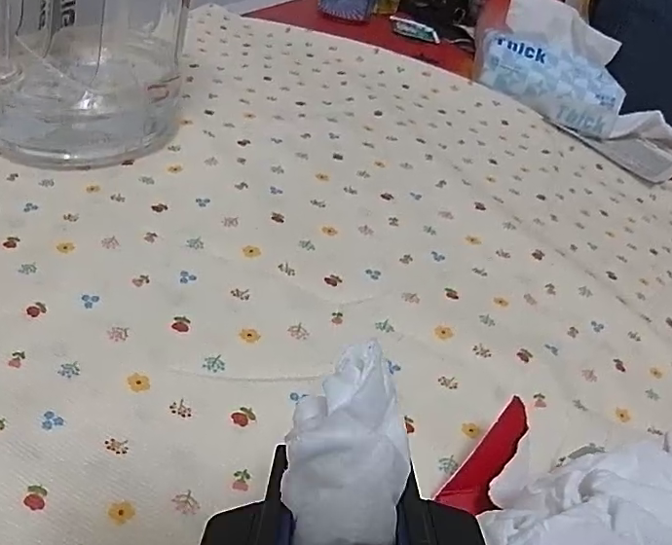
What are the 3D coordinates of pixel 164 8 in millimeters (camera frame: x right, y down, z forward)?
(-86, -135, 275)

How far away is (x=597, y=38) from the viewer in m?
0.499

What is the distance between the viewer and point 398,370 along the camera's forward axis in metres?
0.226

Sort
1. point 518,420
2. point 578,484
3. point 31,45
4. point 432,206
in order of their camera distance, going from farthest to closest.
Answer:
point 432,206 > point 31,45 > point 518,420 > point 578,484

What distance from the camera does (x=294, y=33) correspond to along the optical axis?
1.790ft

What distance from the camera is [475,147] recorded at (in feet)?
1.402

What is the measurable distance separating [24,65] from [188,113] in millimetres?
121

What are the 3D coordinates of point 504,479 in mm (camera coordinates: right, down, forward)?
(56, 68, 184)

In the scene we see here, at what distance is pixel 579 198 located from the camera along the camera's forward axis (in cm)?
40.6

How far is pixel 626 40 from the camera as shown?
568 mm

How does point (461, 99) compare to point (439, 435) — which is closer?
point (439, 435)

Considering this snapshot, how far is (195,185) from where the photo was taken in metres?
0.295

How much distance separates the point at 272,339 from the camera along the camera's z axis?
0.224 meters

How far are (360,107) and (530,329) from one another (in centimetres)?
23.1

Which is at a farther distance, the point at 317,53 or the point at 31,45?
the point at 317,53

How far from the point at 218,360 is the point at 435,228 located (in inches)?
6.10

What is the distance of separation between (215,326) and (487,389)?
4.26 inches

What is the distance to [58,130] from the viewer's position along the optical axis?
0.274 meters

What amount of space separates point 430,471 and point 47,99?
245mm

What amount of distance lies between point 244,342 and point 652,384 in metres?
0.191

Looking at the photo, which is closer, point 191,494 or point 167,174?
point 191,494

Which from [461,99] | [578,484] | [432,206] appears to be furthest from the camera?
[461,99]

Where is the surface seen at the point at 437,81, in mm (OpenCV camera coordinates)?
(89, -170, 508)
